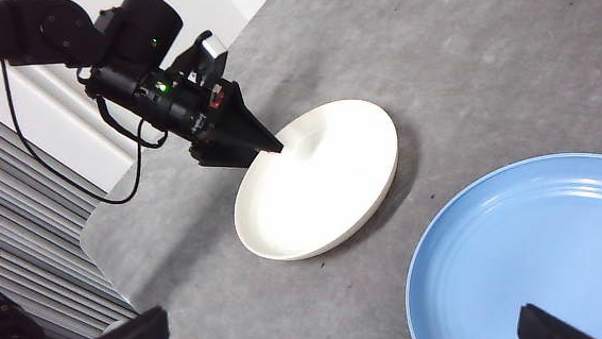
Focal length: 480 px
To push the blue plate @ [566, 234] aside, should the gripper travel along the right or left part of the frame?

Right.

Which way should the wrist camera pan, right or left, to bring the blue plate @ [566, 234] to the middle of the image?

Right.

